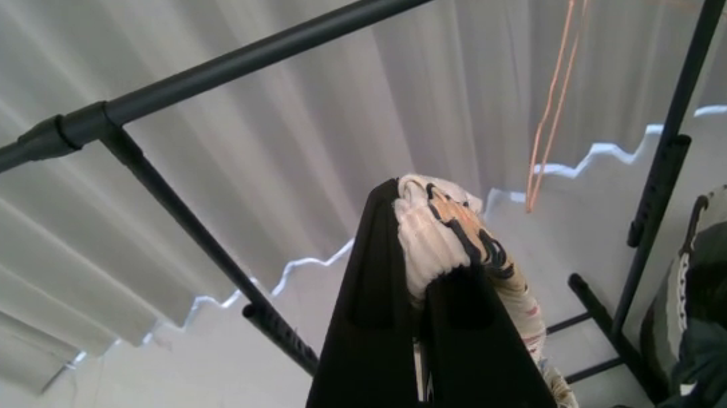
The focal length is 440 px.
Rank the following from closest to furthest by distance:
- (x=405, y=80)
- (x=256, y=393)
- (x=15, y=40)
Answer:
1. (x=15, y=40)
2. (x=405, y=80)
3. (x=256, y=393)

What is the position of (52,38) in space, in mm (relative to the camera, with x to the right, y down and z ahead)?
(-636, -340, 885)

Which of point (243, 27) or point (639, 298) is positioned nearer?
point (243, 27)

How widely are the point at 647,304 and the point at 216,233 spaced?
1279 mm

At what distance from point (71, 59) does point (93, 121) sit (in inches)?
28.78

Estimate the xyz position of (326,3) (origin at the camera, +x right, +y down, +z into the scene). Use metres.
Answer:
(-0.085, -0.458, 0.991)

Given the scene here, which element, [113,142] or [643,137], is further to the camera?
[643,137]

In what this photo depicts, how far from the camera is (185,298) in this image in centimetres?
160.7

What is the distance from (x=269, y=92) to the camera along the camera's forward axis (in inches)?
43.98

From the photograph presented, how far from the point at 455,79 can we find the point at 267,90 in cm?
50.9

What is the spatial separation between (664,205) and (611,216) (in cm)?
74.5

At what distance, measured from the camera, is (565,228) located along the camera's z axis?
1461 mm

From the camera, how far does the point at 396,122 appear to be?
127.0 centimetres

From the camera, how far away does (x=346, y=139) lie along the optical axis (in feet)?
4.222

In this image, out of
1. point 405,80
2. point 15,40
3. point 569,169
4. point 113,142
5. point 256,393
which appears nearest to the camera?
point 113,142

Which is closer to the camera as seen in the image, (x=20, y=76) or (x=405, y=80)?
(x=20, y=76)

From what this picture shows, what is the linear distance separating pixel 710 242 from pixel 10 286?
1.928m

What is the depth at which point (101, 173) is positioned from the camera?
1.160 m

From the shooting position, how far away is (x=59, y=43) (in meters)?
0.897

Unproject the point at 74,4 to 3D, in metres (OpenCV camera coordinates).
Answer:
(-0.575, -0.397, 0.860)

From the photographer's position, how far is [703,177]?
1.446 meters

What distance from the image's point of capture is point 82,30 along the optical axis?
895 millimetres

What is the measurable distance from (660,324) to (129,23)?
132.7cm
